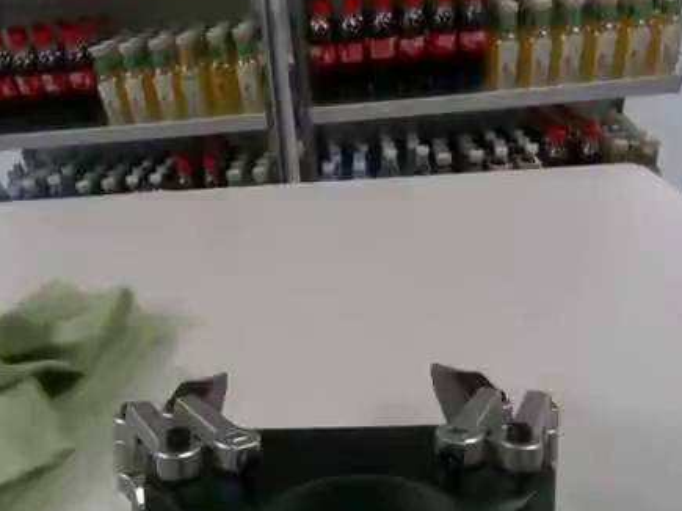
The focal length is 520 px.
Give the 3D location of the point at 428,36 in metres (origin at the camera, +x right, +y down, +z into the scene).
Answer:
(0.205, -0.512, 1.243)

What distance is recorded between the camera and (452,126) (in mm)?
1517

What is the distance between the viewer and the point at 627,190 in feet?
1.790

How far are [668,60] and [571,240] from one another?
1.055 meters

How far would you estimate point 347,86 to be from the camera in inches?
51.31

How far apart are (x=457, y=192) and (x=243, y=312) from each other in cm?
29.4

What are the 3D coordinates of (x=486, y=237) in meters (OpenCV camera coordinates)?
(0.132, -0.016, 0.480)

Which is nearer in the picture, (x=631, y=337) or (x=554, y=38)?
(x=631, y=337)

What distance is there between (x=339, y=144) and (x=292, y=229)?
1014 millimetres

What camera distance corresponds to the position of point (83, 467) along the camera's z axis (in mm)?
274

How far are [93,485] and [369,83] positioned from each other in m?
1.191

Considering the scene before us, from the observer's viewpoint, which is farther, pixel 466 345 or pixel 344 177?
pixel 344 177

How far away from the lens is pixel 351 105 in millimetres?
1268

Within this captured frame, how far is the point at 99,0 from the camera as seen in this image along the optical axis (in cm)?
145.5

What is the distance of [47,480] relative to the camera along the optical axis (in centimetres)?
26.8

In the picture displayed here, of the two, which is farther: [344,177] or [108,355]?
[344,177]

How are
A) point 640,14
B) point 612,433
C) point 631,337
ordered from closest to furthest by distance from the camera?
point 612,433
point 631,337
point 640,14

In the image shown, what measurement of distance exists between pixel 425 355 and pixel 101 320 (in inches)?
9.23

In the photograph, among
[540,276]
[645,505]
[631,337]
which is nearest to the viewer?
[645,505]

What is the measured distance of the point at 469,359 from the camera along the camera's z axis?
1.093ft

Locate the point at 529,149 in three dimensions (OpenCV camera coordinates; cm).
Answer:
(47.3, -26.6, 133.7)

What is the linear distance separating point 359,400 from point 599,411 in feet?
0.437

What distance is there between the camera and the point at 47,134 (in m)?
1.308
